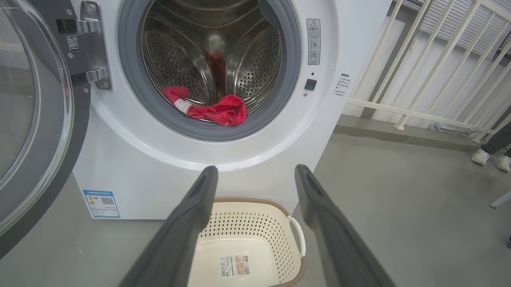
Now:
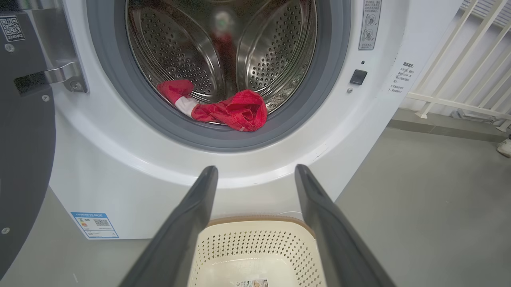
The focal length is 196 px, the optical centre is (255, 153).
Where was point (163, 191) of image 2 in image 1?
[161, 173]
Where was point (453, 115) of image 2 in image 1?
[431, 128]
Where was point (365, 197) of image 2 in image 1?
[342, 196]
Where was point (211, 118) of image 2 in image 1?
[202, 116]
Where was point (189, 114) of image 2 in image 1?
[185, 111]
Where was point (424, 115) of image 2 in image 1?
[401, 127]
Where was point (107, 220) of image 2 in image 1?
[112, 198]
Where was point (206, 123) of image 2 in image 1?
[199, 120]
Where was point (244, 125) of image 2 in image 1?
[228, 120]
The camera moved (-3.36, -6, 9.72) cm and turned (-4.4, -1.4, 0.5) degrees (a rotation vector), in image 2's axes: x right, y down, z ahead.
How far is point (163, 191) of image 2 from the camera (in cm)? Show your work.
Same point in image 1: (161, 173)
Lens distortion: small
With the camera's turn undone = (161, 173) rotated by (4.4, 1.4, -0.5) degrees = (167, 159)
Shift in y = 159 - 191 = -32 px
Pixels from centre = 159 - 153 = 6 px
Depth = (focal length * move down - pixels from centre * move ahead) / shift = (196 * (-6) - 6 * 9.72) / (-32) = (-1176 - 58.32) / (-32) = -1234.32 / (-32) = 38.6 cm
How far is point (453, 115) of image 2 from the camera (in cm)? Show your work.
Same point in image 1: (431, 128)
Lens distortion: too large to triangulate
Depth by eye ≈ 150.8 cm
